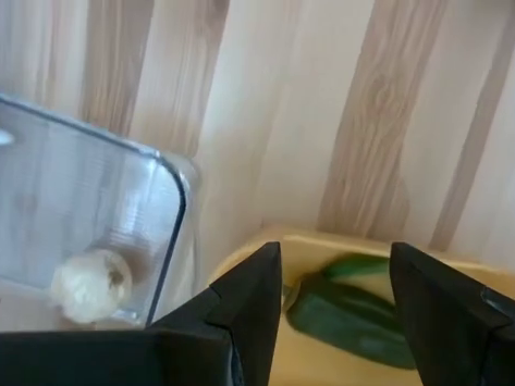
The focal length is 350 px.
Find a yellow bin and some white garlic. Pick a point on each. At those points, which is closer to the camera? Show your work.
Yellow bin: pixel (311, 368), depth ≈ 26.7 cm
White garlic: pixel (90, 283), depth ≈ 20.3 cm
Compare the depths: 20.3 < 26.7
Closer: white garlic
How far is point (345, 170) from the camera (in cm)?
24.4
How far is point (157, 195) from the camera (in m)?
0.236
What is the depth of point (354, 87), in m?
0.234
